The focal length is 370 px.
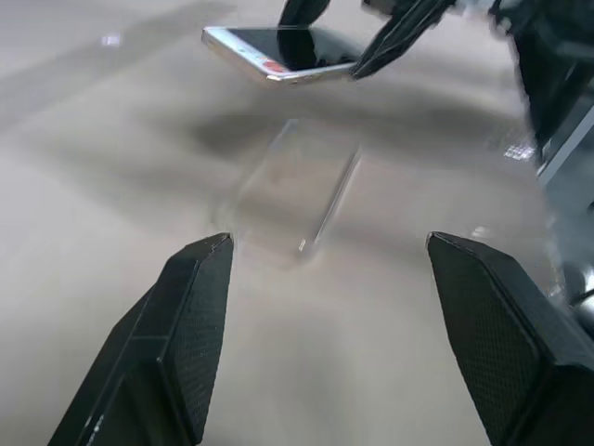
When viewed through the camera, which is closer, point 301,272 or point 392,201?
point 301,272

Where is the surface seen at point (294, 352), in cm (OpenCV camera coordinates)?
(-0.1, 4.9, 14.1)

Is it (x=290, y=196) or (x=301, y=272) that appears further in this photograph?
(x=290, y=196)

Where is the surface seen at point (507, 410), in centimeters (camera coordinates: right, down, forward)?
(3.7, 3.3, 6.4)

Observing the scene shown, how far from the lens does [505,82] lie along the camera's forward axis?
0.401 metres

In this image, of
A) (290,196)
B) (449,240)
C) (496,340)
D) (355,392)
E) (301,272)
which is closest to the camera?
(496,340)

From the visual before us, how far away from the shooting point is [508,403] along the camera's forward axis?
64 millimetres

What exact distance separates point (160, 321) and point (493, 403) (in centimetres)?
6.3

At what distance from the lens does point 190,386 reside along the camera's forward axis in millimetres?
66

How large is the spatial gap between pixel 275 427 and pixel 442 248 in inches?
3.05

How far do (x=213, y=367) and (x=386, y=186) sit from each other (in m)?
0.181

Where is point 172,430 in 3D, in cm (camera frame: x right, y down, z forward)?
(-2.2, 3.6, 6.4)

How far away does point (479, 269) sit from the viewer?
2.89 inches

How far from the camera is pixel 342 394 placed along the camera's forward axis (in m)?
0.132

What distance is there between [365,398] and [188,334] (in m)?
0.090

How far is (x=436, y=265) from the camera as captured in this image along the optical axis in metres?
0.099

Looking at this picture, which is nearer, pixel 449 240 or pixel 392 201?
pixel 449 240

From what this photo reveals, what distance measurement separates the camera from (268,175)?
22.4 centimetres

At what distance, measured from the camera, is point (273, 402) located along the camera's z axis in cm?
12.3

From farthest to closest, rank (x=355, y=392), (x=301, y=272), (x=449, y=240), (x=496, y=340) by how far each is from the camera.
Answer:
(x=301, y=272), (x=355, y=392), (x=449, y=240), (x=496, y=340)

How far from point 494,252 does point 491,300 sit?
1.3 centimetres

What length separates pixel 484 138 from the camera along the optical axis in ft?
0.991

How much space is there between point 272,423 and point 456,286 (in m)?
0.075
